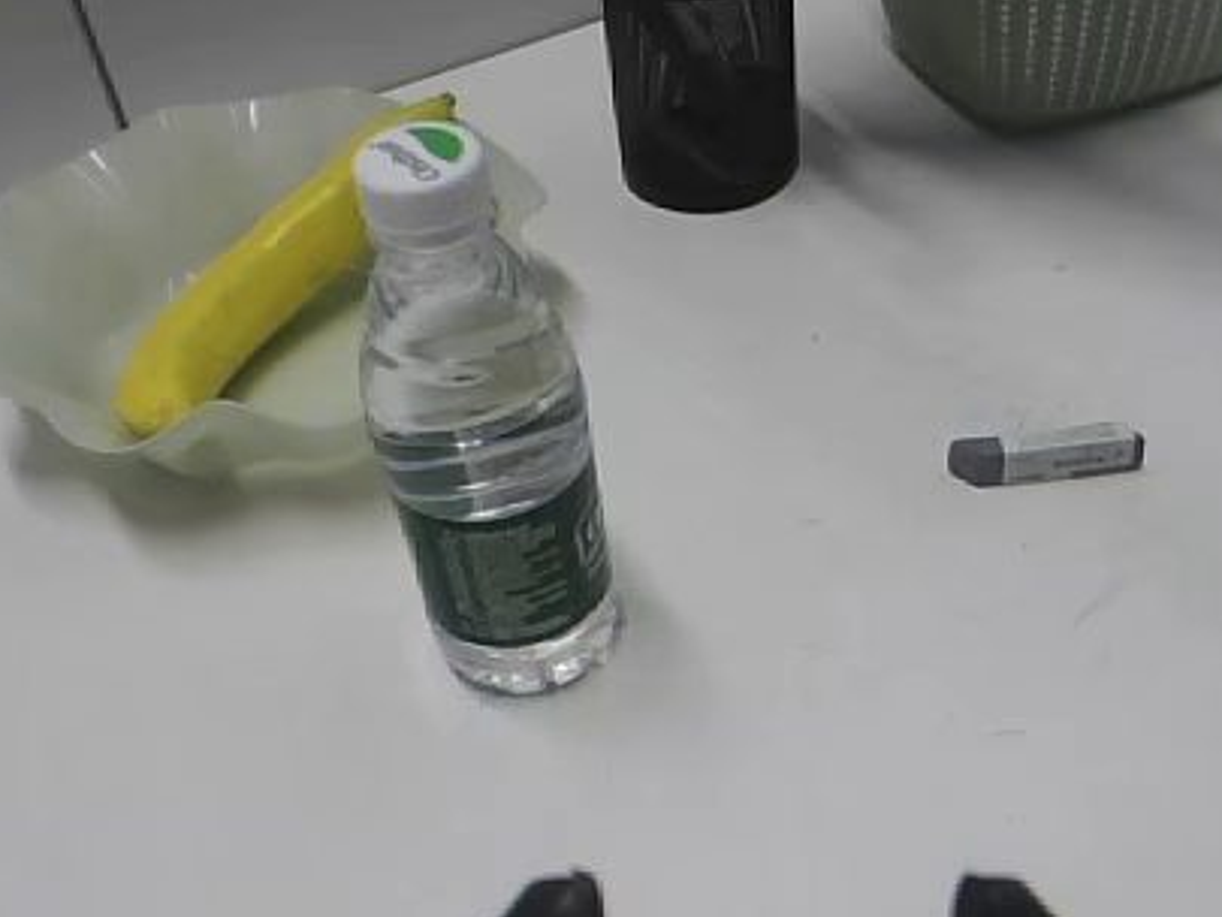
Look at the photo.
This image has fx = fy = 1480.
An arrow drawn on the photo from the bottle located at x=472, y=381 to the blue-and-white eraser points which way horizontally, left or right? right
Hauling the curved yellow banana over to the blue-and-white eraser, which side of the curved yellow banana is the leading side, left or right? right
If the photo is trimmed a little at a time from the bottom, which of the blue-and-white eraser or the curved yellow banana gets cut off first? the blue-and-white eraser
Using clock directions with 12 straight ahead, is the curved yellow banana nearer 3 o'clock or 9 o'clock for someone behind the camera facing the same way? 9 o'clock
